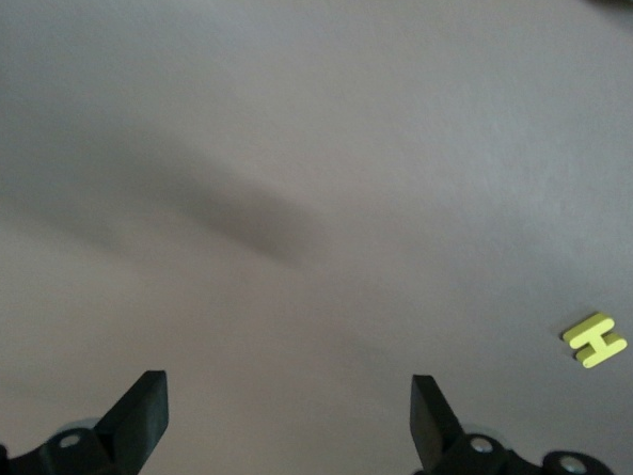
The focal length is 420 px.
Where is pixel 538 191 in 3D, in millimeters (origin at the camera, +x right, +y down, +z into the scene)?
(139, -29, 257)

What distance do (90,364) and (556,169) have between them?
34.1cm

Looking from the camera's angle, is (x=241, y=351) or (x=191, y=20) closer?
(x=191, y=20)

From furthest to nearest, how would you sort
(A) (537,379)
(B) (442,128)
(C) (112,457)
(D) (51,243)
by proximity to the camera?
(A) (537,379) → (D) (51,243) → (B) (442,128) → (C) (112,457)

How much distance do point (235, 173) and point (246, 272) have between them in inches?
2.60

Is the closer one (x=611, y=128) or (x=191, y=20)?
(x=191, y=20)

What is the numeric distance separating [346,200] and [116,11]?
0.165m

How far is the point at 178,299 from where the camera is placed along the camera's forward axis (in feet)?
0.918

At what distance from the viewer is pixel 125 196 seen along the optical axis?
25.6 cm

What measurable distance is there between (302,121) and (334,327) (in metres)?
0.140

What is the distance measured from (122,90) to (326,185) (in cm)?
13.0

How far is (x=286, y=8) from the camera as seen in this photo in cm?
22.2

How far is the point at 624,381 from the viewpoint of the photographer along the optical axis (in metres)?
0.306

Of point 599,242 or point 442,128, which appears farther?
point 599,242

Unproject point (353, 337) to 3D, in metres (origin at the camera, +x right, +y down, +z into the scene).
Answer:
(0.026, 0.071, 0.292)

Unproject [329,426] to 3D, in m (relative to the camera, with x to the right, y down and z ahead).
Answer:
(0.010, 0.146, 0.318)

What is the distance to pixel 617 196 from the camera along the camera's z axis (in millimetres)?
259

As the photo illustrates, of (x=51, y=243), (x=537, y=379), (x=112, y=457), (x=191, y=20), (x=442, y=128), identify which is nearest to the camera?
(x=112, y=457)

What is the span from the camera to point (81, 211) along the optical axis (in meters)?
0.259

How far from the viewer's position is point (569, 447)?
0.327 metres

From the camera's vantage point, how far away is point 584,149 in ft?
0.816

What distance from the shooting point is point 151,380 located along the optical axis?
0.139 meters

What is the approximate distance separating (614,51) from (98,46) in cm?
28.8
